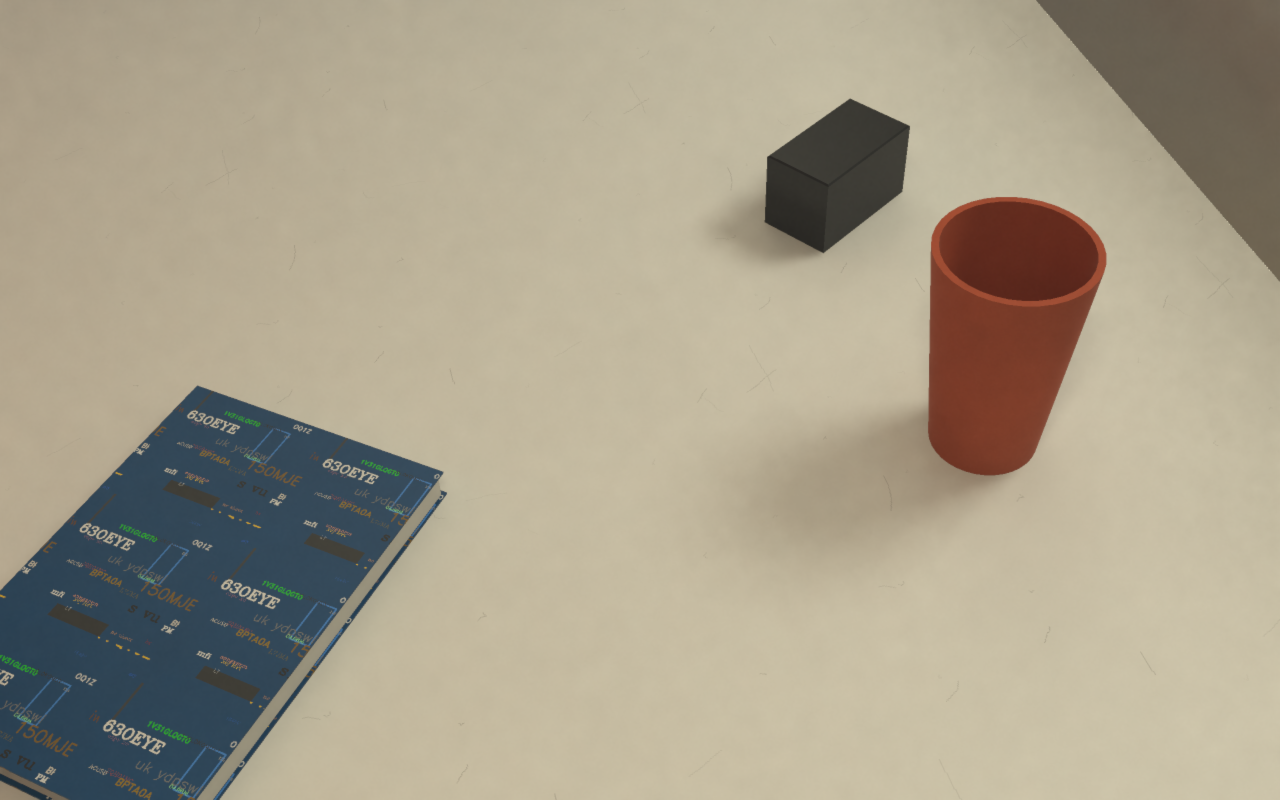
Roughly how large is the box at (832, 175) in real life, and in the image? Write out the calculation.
Real size ~ 8.0 cm
Endpoints: (769, 224), (901, 122)
Size in pixels = sqrt((901 - 769)**2 + (224 - 122)**2) = 167 px
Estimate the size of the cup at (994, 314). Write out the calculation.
Real size ~ 11.3 cm
Endpoints: (940, 456), (1038, 200)
Size in pixels = sqrt((1038 - 940)**2 + (456 - 200)**2) = 274 px
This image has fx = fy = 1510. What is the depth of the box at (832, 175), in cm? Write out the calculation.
Depth = focal length * real size / size in pixels = 1510 * 8.0 / 167 = 72.3 cm
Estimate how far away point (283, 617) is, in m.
0.567
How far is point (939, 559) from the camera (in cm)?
59.6
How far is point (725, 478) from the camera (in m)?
0.630
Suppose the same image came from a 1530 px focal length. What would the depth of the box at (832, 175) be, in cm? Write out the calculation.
Depth = focal length * real size / size in pixels = 1530 * 8.0 / 167 = 73.3 cm
